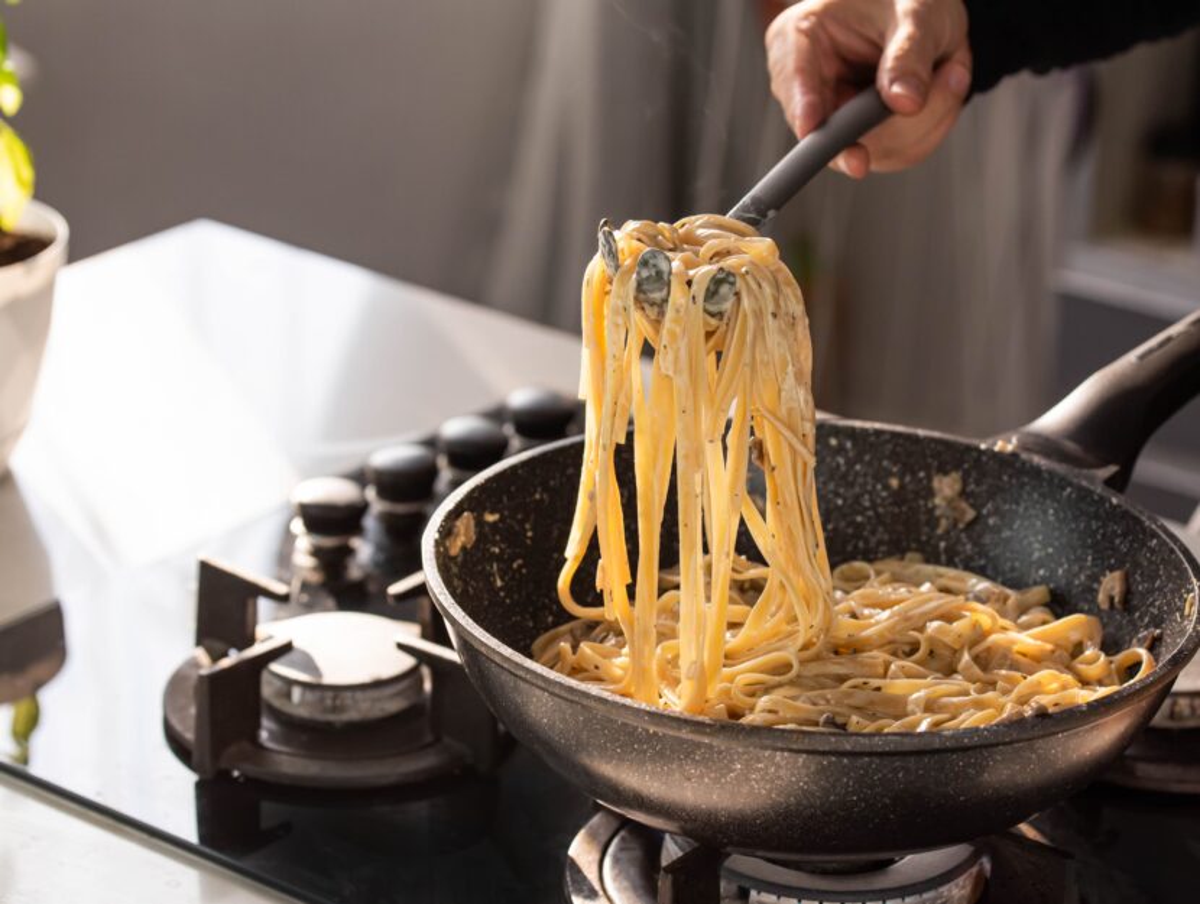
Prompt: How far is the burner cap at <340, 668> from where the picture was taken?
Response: 1.24 m from the camera.

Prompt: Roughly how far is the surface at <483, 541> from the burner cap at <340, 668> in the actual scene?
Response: Somewhere around 0.09 m.

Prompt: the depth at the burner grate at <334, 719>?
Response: Estimated at 1.23 m.

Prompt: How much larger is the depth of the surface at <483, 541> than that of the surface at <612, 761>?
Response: My estimate is 0.18 m.

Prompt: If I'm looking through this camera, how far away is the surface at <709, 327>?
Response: Somewhere near 1.13 m.

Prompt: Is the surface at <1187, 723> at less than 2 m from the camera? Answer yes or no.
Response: Yes.

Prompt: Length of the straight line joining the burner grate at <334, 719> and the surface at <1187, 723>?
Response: I get 0.39 m.

